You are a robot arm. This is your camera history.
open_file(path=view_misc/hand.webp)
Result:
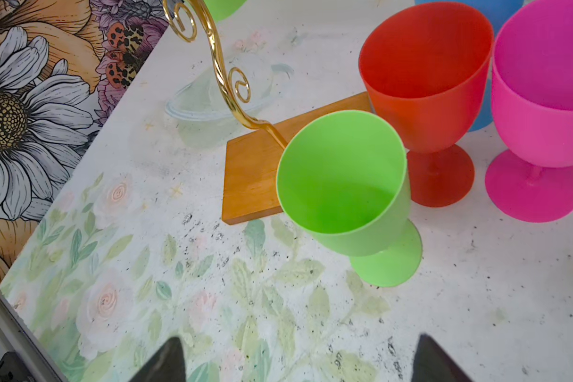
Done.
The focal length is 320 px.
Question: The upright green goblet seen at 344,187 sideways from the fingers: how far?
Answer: right: 41 mm

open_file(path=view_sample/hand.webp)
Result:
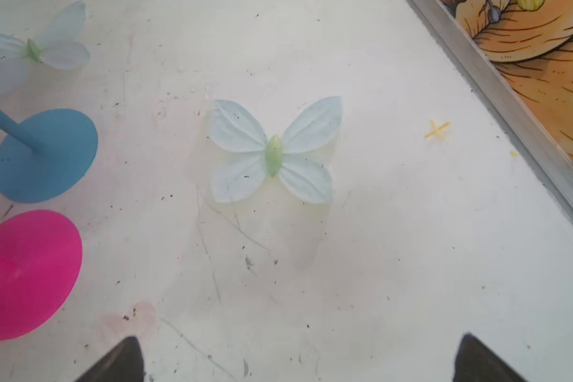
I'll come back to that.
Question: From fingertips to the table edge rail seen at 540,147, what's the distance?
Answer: 263 mm

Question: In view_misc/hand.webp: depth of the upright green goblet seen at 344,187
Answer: 266 mm

